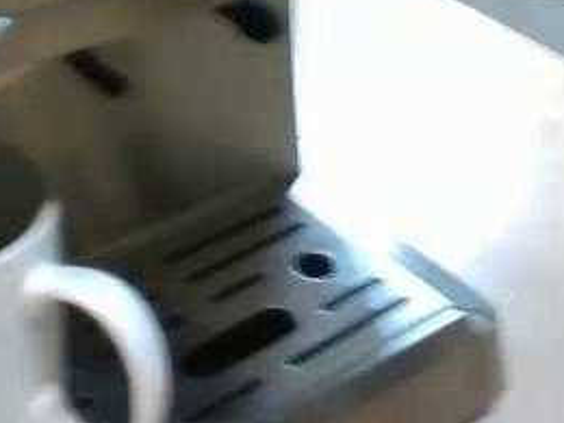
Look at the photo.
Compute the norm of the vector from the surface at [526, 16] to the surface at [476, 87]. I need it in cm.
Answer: around 89 centimetres
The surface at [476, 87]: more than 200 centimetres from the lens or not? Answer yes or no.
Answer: no
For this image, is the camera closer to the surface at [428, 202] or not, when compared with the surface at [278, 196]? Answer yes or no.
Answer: no
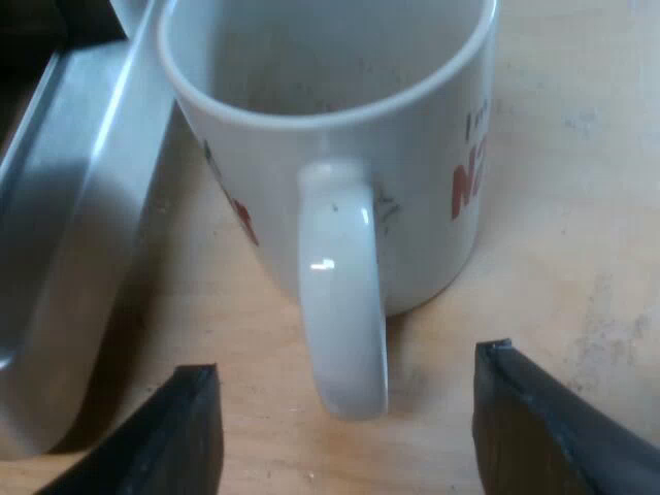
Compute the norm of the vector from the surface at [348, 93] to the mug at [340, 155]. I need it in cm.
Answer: around 8 centimetres
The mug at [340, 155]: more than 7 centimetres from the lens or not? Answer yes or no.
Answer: yes
